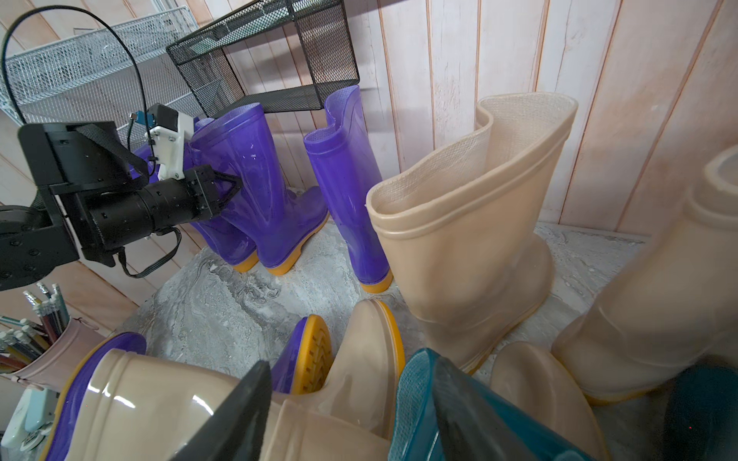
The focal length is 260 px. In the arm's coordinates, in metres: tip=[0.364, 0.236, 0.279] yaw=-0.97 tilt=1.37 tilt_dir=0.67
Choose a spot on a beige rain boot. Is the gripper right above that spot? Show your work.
Beige rain boot: at (531, 380)
Where the gripper would land: (397, 441)
Offset right in the picture ≈ 0.115 m
Offset up in the picture ≈ 0.067 m
Picture right, in the arm's axes = (cos(yaw), sin(yaw)) = (cos(-0.97), sin(-0.97)) = (0.565, -0.825)
Picture up, in the arm's axes = (-sin(yaw), cos(yaw)) = (0.825, 0.565)
Move = offset right * picture right + offset up * picture up = 0.115 * (0.565, -0.825) + 0.067 * (0.825, 0.565) = (0.120, -0.057) m
Target = tip + move = (0.364, 0.236) + (0.120, -0.057) = (0.484, 0.179) m
Length of the move = sqrt(0.120^2 + (-0.057)^2) = 0.133 m
Lined up (within 0.02 m)? 0.133 >= 0.02, so no
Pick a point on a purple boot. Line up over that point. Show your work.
Purple boot: at (278, 218)
Where the gripper would land: (397, 441)
Offset right in the picture ≈ -0.205 m
Offset up in the picture ≈ 0.356 m
Picture right, in the arm's axes = (cos(yaw), sin(yaw)) = (cos(-0.97), sin(-0.97)) = (0.565, -0.825)
Picture up, in the arm's axes = (-sin(yaw), cos(yaw)) = (0.825, 0.565)
Move = offset right * picture right + offset up * picture up = -0.205 * (0.565, -0.825) + 0.356 * (0.825, 0.565) = (0.178, 0.370) m
Target = tip + move = (0.364, 0.236) + (0.178, 0.370) = (0.542, 0.606) m
Length of the move = sqrt(0.178^2 + 0.370^2) = 0.411 m
Lined up to begin with (within 0.02 m)? 0.411 >= 0.02, so no
